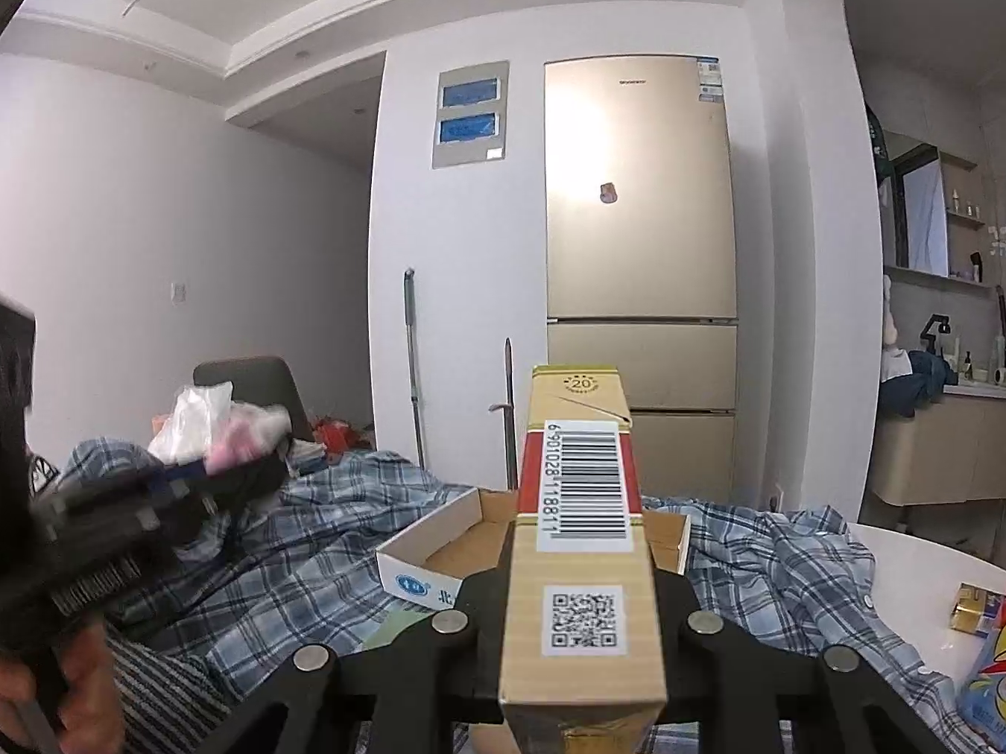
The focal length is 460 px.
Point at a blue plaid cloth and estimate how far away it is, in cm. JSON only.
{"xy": [299, 580], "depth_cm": 33.1}
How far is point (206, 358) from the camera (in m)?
2.09
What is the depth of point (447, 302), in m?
1.82
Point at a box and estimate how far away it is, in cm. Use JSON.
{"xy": [580, 654], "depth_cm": 6.0}
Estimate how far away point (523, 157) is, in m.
1.64
